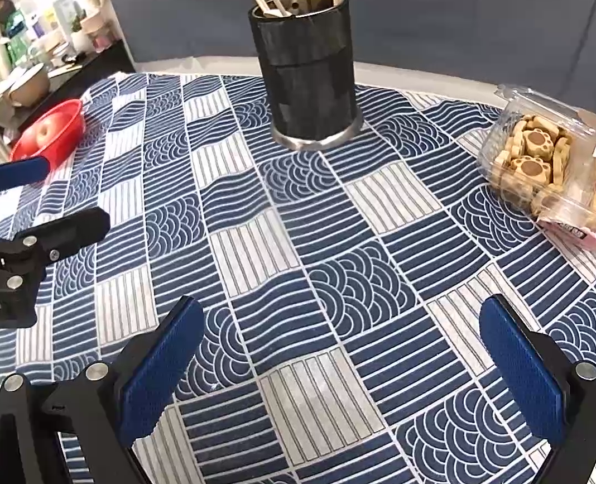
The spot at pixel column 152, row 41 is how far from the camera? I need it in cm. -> Somewhere near 63.1cm.
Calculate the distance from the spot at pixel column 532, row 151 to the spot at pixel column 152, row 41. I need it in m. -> They're about 0.762m apart.
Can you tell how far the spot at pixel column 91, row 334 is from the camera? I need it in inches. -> Estimated at 11.6in.
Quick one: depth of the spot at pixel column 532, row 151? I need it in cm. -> 28.1cm.
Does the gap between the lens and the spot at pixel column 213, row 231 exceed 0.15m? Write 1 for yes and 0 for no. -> 1
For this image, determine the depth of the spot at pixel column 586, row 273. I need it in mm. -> About 232mm.
